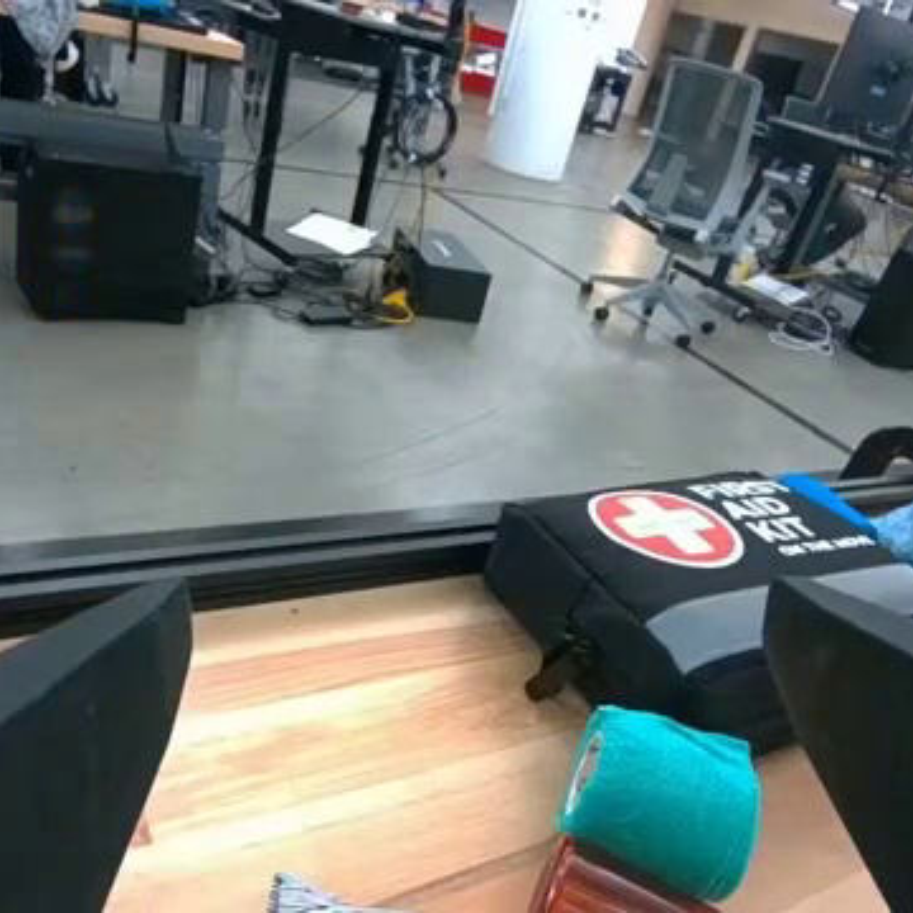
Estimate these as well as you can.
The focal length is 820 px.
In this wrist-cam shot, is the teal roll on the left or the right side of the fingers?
right

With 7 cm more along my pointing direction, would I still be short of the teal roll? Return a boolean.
true

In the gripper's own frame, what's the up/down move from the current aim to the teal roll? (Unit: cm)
13.0 down

